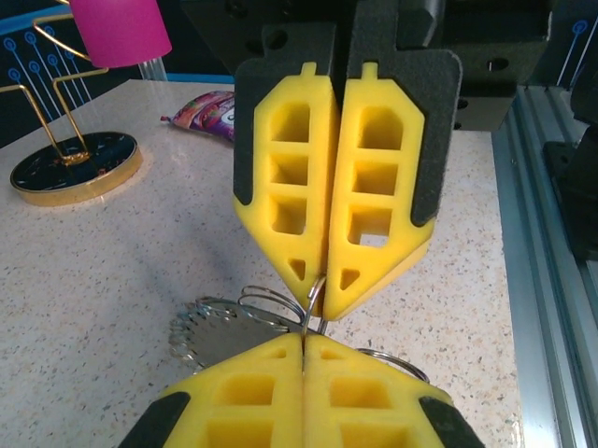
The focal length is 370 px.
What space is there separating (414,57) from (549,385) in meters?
0.25

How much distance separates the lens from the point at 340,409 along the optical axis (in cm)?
6.0

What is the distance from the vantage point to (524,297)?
289mm

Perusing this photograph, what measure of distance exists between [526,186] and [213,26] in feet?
1.33

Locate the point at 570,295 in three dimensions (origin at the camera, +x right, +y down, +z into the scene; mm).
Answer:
(214, 57, 284)

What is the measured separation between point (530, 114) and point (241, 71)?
567mm

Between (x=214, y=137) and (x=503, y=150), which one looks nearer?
(x=503, y=150)

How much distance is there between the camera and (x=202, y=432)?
0.06 m

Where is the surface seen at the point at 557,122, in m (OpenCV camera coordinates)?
(0.358, -0.140, 0.498)

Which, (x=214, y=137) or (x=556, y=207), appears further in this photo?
(x=214, y=137)

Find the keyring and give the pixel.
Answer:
(268,303)

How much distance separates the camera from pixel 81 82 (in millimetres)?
676

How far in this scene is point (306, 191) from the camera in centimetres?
9.3

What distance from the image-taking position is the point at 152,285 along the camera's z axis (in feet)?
1.05

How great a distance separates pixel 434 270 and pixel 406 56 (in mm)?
257

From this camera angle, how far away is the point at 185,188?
0.44 m

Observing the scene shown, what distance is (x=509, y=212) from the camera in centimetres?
36.9

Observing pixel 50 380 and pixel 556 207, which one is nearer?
pixel 50 380
